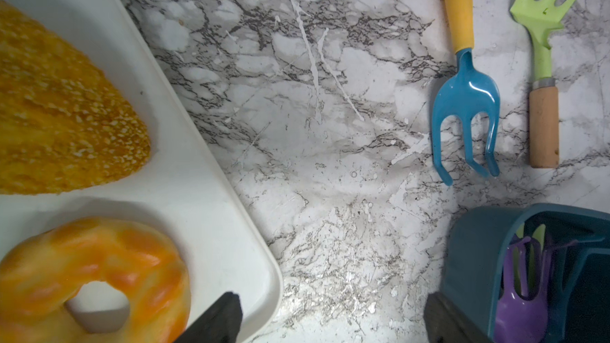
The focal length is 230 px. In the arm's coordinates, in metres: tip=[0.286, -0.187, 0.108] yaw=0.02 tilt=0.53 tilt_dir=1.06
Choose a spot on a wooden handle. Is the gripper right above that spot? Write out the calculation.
Wooden handle: at (544, 109)
Going straight down, the gripper lands at: (295, 235)
Gap right in the picture ≈ 0.251 m
Gap up in the picture ≈ 0.106 m
Picture right, in the arm's axes = (cos(yaw), sin(yaw)) = (cos(0.02), sin(0.02)) = (1.000, 0.020)
Picture up, in the arm's axes = (-sin(yaw), cos(yaw)) = (-0.020, 1.000)
Move = gap right × picture right + gap up × picture up = 0.251 × (1.000, 0.020) + 0.106 × (-0.020, 1.000) = (0.249, 0.111) m
Target = tip + move = (0.286, -0.187) + (0.249, 0.111) = (0.535, -0.076) m
Length of the move = √(0.249² + 0.111²) = 0.273 m
Lined up (within 0.02 m)? 0.273 ≥ 0.02, so no
